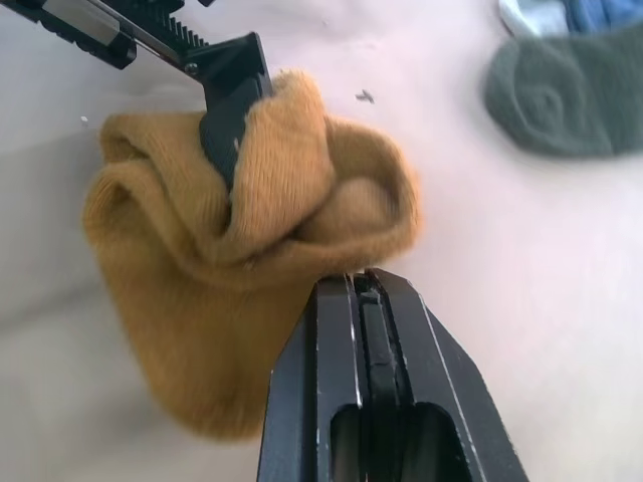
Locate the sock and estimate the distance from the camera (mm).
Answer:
(242, 252), 92 mm

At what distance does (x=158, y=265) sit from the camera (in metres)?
0.102

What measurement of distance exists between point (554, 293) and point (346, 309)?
0.130 metres

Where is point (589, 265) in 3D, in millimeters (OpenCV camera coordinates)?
(123, 11, 176)

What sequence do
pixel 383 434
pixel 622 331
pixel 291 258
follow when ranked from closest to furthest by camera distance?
1. pixel 383 434
2. pixel 291 258
3. pixel 622 331

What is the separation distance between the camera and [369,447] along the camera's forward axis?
59mm

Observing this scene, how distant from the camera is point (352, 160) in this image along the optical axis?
0.107 meters

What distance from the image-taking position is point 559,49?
22.1 centimetres

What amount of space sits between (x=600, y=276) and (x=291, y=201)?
157 mm

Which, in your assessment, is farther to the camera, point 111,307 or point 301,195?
point 111,307

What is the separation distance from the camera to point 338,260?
0.092 metres

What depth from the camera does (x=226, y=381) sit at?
0.314ft

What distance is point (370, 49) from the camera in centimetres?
21.0

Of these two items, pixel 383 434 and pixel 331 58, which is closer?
pixel 383 434

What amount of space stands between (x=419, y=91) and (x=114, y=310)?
17.3cm

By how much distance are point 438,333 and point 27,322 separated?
112mm

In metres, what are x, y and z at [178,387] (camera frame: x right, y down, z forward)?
(-0.034, 0.036, 0.097)

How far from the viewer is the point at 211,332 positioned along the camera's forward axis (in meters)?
0.098
